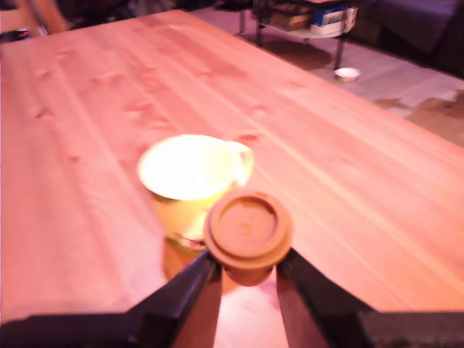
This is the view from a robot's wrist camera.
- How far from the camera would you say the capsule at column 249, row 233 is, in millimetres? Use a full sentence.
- Seen from the camera, the capsule at column 249, row 233 lies at a depth of 98 mm.
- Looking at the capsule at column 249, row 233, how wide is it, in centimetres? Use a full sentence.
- The breadth of the capsule at column 249, row 233 is about 2.7 cm.
